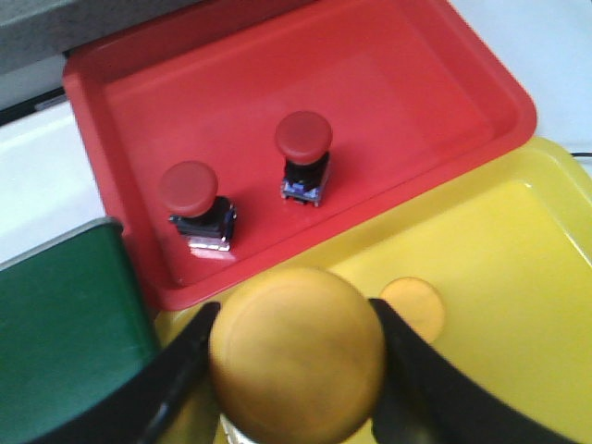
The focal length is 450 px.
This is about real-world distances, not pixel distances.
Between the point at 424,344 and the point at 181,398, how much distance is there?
47 mm

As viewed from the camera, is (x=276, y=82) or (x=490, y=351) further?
(x=276, y=82)

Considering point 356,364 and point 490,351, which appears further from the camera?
point 490,351

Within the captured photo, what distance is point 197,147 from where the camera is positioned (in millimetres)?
389

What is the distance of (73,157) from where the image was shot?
394 millimetres

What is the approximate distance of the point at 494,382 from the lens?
0.30m

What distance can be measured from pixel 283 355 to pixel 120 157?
328 mm

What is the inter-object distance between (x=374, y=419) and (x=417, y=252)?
253 mm

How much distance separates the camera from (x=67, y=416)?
0.25 meters

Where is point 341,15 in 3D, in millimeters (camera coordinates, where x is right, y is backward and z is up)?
(47, -443, 190)

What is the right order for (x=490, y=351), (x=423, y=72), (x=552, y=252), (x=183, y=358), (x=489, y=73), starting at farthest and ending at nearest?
(x=423, y=72) > (x=489, y=73) > (x=552, y=252) > (x=490, y=351) > (x=183, y=358)

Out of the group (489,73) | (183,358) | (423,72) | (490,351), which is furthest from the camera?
(423,72)

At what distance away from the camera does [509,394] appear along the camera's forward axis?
30.1 centimetres

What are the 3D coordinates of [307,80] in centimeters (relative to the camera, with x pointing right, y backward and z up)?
(1.3, -41.3, 11.8)

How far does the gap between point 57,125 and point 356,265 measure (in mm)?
290

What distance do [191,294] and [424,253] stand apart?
0.17m

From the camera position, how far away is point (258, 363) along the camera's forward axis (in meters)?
0.09

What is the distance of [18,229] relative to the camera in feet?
1.21

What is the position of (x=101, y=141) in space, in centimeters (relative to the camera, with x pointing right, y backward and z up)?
(-15.2, -36.3, 5.6)

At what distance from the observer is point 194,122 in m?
0.40

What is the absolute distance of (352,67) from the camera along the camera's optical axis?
1.365 feet

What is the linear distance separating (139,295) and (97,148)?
143mm

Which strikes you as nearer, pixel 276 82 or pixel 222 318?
pixel 222 318
